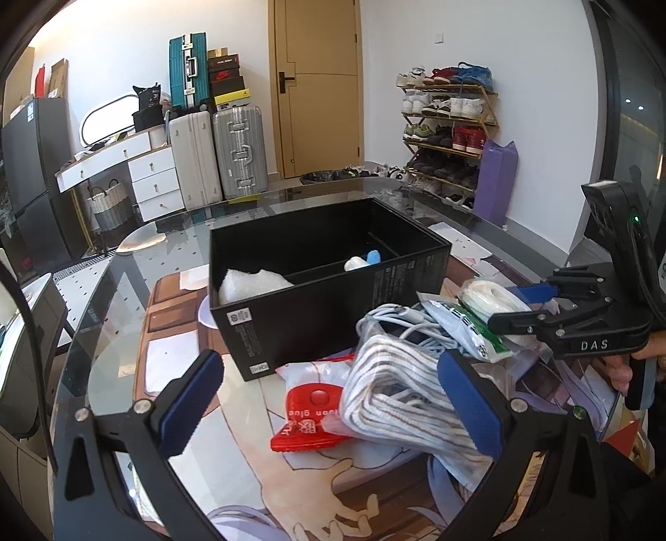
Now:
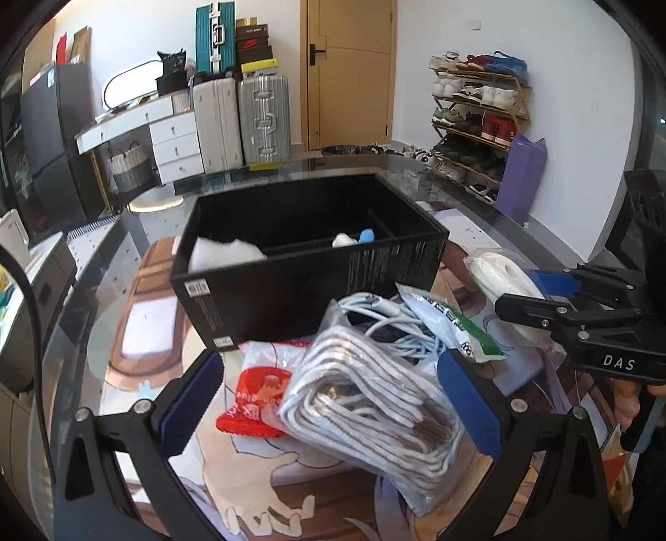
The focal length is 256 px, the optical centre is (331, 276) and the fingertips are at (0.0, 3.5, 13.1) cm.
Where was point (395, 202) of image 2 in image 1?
[398, 223]
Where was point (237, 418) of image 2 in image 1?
[292, 435]
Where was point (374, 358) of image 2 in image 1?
[415, 356]
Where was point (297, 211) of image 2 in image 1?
[306, 239]
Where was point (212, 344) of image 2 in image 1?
[247, 371]
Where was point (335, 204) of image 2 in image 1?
[339, 229]
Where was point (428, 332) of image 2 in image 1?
[448, 332]
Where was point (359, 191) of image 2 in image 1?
[361, 215]
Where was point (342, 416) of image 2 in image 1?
[399, 409]
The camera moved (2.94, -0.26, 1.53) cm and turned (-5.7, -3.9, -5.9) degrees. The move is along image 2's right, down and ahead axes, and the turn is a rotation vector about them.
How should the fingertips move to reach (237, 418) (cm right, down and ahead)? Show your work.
Same point in image 1: (292, 435)
Lens distortion: too large to triangulate
Estimated depth ≈ 11.8 cm
Right of the camera ≈ -5.2 cm
Down from the camera ≈ 7.7 cm
Offset = (right, down, depth) − fingertips = (-5.2, 7.7, 11.8) − (0.0, 3.5, 13.1) = (-5.2, 4.2, -1.3) cm
Would closing now pinch that exact spot? no
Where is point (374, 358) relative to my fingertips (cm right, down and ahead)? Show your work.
Same point in image 1: (415, 356)
Lens distortion: small
Corrected for the turn = (415, 356) rotated by (5.7, 3.9, 5.9) degrees = (425, 339)
Parallax in x = 425 − 374 = 51 px
Pixels from centre = 425 − 331 = 94 px
Depth = (focal length × move right − pixels from centre × move ahead) ÷ parallax = (256 × 2.94 − 94 × 1.53) ÷ 51 = (752.64 − 143.82) ÷ 51 = 608.82 ÷ 51 = 11.9 cm
Right of the camera ≈ 2.1 cm
Down from the camera ≈ 4.0 cm
Offset = (right, down, depth) − fingertips = (2.1, 4.0, 11.9) − (0.0, 3.5, 13.1) = (2.1, 0.5, -1.2) cm
Would closing now pinch that exact spot? maybe
